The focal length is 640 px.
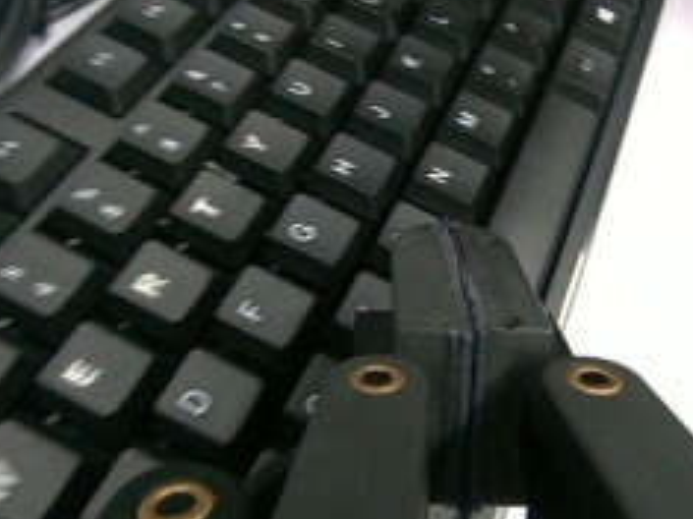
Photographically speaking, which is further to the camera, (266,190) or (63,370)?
(266,190)

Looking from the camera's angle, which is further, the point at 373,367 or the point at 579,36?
the point at 579,36

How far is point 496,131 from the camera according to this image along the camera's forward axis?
0.149m

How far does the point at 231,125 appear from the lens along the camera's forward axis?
0.471 feet

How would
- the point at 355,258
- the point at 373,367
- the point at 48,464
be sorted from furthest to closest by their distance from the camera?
the point at 355,258 → the point at 48,464 → the point at 373,367

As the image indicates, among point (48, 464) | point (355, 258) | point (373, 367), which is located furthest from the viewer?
point (355, 258)

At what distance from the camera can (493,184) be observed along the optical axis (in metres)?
0.148

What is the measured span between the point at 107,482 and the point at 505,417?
6.4cm

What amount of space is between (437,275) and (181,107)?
84 mm

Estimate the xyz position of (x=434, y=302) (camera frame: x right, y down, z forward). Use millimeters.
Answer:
(11, 5, 80)

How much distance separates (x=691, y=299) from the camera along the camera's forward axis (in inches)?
6.05

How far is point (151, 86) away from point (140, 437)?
79mm

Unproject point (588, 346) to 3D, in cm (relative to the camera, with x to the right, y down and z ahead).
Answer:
(5.6, 2.0, 14.4)

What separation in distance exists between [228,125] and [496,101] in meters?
0.065

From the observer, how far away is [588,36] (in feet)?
0.561

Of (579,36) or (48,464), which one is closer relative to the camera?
(48,464)

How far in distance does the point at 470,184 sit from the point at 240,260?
5.3cm

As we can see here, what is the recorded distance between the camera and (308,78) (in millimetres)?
149

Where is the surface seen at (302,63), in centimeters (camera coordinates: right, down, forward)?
(-1.0, -4.6, 15.0)

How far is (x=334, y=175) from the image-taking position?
13.6 cm

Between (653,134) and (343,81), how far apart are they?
0.096 meters

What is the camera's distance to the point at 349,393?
6.7 cm

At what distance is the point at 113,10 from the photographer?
0.513ft
